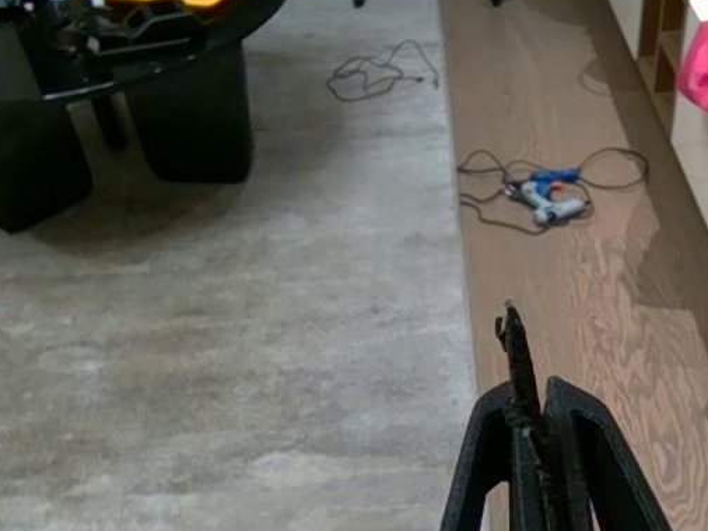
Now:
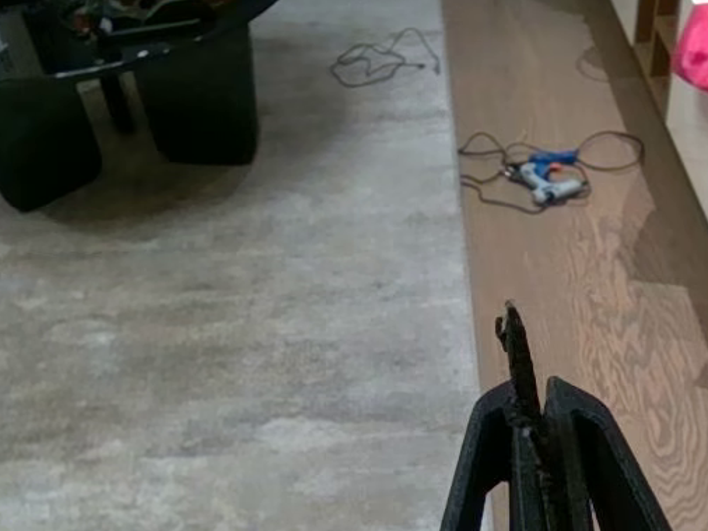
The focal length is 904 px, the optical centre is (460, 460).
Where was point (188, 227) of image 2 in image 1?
[180, 248]
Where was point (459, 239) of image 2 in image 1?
[458, 262]
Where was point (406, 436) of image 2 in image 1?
[403, 472]
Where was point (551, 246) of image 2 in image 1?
[553, 269]
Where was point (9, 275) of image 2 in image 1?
out of view
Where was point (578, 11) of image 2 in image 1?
[580, 23]
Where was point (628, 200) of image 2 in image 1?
[632, 220]
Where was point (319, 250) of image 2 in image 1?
[314, 273]
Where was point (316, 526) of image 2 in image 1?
out of view
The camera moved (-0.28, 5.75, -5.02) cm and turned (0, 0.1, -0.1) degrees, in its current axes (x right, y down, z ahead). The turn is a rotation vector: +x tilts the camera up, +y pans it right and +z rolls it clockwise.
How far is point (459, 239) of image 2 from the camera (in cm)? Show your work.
In image 1: (458, 262)
Lens distortion: small
Corrected for the turn = (458, 262) rotated by (0, -0.1, 0.1) degrees = (457, 262)
Disparity in y = 262 − 239 = 23 px
Pixels from centre = 262 − 460 = -198 px
Depth = (focal length × move down − pixels from centre × move ahead) / disparity = (904 × 5.75 − (-198) × (-5.02)) / 23 = (5198 − 993.96) / 23 = 4204.04 / 23 = 182.8 cm
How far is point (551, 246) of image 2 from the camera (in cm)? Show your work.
In image 1: (553, 269)
Lens distortion: small
Corrected for the turn = (553, 269) rotated by (0, -0.1, 0.1) degrees = (552, 269)
Disparity in y = 269 − 246 = 23 px
Pixels from centre = 269 − 460 = -191 px
Depth = (focal length × move down − pixels from centre × move ahead) / disparity = (904 × 5.75 − (-191) × (-5.02)) / 23 = (5198 − 958.82) / 23 = 4239.18 / 23 = 184.3 cm
